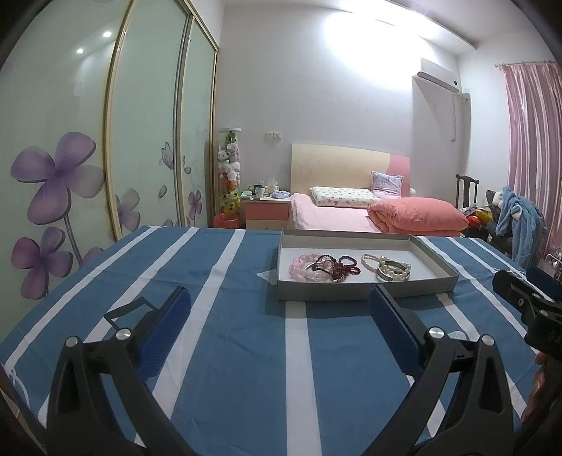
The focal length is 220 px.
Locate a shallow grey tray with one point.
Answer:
(365,291)

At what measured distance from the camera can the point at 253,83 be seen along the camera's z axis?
199.9 cm

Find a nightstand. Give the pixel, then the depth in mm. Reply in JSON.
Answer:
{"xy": [267, 210], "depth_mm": 2128}

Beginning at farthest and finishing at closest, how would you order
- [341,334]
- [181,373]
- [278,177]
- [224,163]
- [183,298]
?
1. [278,177]
2. [224,163]
3. [341,334]
4. [181,373]
5. [183,298]

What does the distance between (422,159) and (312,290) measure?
2852mm

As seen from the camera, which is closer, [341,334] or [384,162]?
[341,334]

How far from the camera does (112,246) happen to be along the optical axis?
417mm

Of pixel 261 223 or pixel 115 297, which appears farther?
pixel 261 223

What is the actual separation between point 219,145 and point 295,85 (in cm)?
107.9

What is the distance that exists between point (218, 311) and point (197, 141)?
1922 millimetres

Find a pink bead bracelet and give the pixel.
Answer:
[301,266]

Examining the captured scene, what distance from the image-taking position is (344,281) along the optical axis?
344mm

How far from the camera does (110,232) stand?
738mm

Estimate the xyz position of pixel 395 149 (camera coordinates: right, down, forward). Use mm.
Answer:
(1397, -970, 2236)

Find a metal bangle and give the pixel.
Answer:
(392,270)

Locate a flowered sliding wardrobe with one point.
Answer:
(70, 158)

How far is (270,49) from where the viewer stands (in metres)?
1.851

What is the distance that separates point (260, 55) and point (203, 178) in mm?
1592

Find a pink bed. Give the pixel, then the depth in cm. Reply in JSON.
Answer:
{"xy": [369, 214], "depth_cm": 170.0}

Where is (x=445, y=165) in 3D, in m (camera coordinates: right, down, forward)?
(2.310, -0.888, 2.272)

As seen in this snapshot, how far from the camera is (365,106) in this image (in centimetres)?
207.9

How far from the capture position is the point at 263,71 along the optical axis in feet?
6.404

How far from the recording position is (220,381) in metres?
0.168
